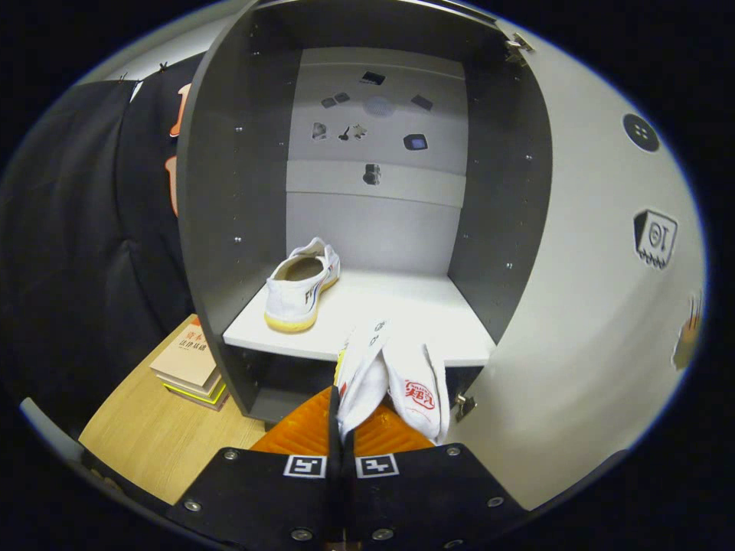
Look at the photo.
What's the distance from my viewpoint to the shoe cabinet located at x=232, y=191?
25 cm
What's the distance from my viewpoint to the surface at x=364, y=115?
39 cm
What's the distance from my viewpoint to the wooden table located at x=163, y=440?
26 cm
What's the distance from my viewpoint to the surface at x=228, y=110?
19 cm
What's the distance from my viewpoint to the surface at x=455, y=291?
44 cm
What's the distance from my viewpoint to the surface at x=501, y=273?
30 cm
